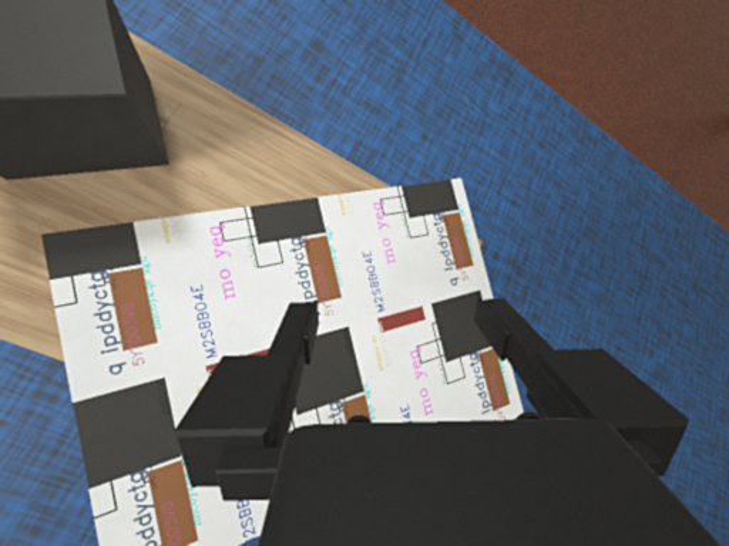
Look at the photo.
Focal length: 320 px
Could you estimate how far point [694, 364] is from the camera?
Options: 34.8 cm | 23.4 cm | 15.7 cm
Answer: 34.8 cm
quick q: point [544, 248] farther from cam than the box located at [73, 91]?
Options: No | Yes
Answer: Yes
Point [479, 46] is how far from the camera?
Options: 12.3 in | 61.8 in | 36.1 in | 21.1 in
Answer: 12.3 in
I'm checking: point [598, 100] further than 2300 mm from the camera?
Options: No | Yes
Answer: No
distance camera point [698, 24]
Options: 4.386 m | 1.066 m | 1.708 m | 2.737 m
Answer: 1.708 m
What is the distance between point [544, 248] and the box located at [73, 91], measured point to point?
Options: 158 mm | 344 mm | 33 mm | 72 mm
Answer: 344 mm
